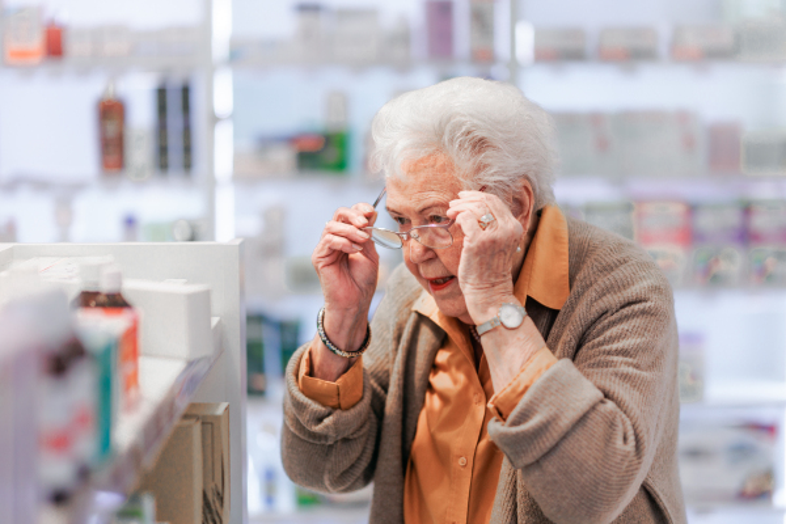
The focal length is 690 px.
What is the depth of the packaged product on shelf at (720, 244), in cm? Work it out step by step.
Endpoints: (717, 203), (717, 287)
True span ≈ 32.5 cm
Span in the image = 287 - 203 = 84 px
Depth = focal length · true span / span in the image = 690 · 32.5 / 84 = 267.0 cm
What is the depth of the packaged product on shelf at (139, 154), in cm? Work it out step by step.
Endpoints: (139, 127), (139, 180)
True span ≈ 20.1 cm
Span in the image = 180 - 127 = 53 px
Depth = focal length · true span / span in the image = 690 · 20.1 / 53 = 261.7 cm
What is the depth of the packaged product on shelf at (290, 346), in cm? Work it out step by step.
Endpoints: (281, 320), (283, 374)
True span ≈ 20.7 cm
Span in the image = √((283 - 281)² + (374 - 320)²) = 54 px
Depth = focal length · true span / span in the image = 690 · 20.7 / 54 = 264.5 cm
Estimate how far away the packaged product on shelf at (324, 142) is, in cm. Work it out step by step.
Endpoints: (330, 91), (329, 171)
True span ≈ 31.2 cm
Span in the image = √((330 - 329)² + (171 - 91)²) = 80 px
Depth = focal length · true span / span in the image = 690 · 31.2 / 80 = 269.1 cm
